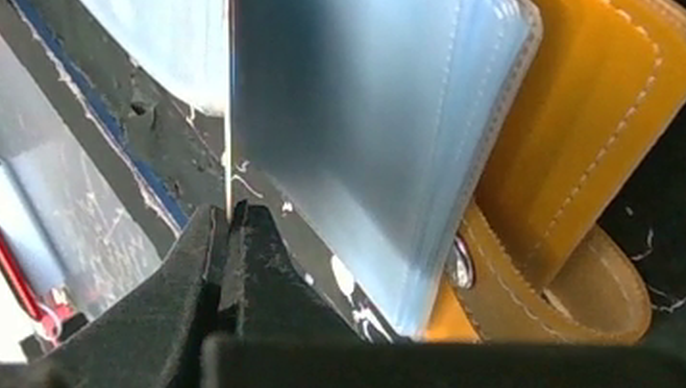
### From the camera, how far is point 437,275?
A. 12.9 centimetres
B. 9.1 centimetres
A.

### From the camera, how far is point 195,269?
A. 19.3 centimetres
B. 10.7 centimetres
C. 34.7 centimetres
B.

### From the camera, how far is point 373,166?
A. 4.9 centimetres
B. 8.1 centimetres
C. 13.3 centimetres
C.

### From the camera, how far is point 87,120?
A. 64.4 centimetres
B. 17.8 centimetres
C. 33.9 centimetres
C.

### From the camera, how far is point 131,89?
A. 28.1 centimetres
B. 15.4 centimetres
A.

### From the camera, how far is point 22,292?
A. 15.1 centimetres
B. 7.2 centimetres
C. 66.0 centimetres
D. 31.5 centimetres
C.

